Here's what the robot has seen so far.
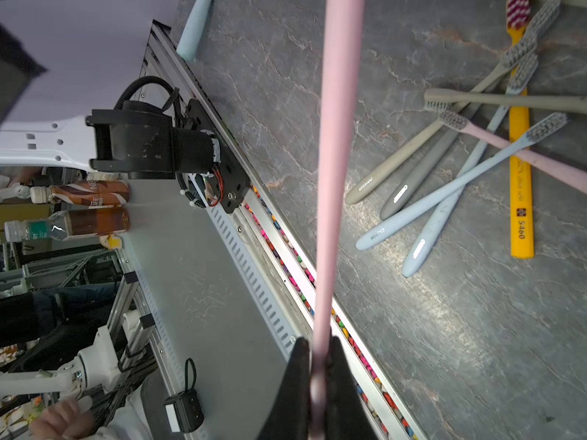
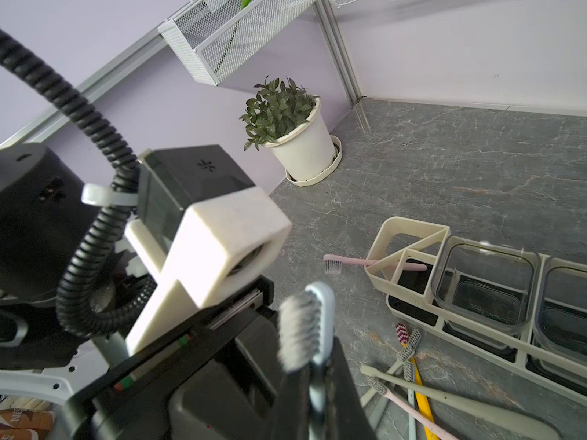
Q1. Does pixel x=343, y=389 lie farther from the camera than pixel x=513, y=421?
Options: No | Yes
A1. No

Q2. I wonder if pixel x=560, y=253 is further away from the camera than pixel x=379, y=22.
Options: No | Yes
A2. No

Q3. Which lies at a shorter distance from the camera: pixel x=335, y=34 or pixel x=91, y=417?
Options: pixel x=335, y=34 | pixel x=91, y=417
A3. pixel x=91, y=417

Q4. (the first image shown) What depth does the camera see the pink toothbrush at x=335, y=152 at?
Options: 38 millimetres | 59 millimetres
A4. 59 millimetres

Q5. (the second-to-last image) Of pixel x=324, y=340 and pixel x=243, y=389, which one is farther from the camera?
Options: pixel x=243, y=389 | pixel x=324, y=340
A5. pixel x=243, y=389

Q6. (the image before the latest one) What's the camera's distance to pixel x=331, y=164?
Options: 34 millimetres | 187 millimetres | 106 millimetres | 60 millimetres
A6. 60 millimetres

